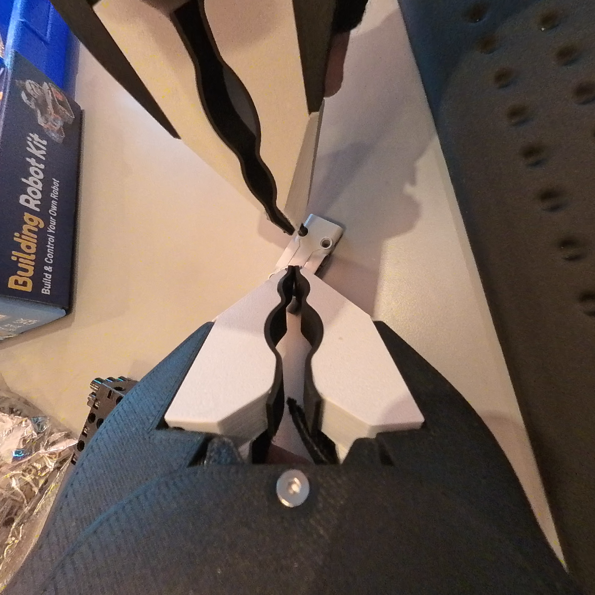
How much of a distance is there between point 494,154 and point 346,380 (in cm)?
12.6

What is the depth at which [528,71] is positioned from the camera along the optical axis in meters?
0.124

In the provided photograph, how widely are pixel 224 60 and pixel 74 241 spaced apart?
0.776 feet

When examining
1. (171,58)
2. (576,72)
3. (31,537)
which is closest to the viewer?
(171,58)

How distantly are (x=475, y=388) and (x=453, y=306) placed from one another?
1.49 inches

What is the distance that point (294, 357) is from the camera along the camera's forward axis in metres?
0.152

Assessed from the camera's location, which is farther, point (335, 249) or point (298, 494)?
point (335, 249)

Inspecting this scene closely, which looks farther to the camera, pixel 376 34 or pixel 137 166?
pixel 137 166

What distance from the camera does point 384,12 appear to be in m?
0.183

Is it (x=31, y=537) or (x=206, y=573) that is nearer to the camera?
(x=206, y=573)

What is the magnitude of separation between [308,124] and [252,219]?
0.316ft

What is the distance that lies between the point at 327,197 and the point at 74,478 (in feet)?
0.534

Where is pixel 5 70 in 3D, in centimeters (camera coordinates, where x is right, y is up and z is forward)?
(-24.5, 19.0, 22.8)

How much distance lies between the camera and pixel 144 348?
18.8 centimetres

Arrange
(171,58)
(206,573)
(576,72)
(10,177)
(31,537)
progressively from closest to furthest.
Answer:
(206,573), (171,58), (576,72), (31,537), (10,177)

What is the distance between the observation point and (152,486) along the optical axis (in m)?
0.049

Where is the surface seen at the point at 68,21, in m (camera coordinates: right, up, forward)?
(-0.073, 0.088, 0.087)

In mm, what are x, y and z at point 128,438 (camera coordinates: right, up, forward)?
(-38, -32, 60)

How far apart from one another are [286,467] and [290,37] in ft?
0.348

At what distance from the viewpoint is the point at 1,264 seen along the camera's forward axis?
18.4 centimetres

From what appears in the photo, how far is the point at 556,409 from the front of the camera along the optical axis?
0.330ft

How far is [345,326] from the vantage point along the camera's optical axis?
93 mm

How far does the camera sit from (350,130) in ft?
0.566
